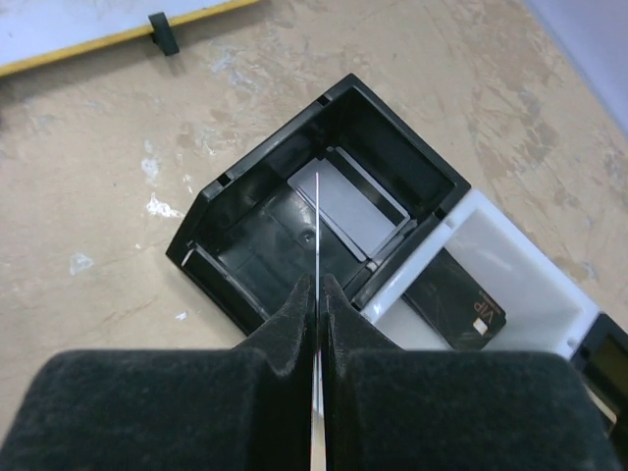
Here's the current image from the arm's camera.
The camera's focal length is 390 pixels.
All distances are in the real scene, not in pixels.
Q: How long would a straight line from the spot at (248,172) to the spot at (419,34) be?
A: Roughly 10.7 in in a straight line.
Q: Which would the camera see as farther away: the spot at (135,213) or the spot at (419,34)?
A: The spot at (419,34) is farther.
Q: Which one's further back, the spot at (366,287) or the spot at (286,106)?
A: the spot at (286,106)
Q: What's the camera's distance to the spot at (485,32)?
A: It's roughly 16.2 in from the lens.
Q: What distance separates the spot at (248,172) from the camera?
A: About 9.7 in from the camera.
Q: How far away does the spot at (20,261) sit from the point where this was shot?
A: Maybe 11.0 in.
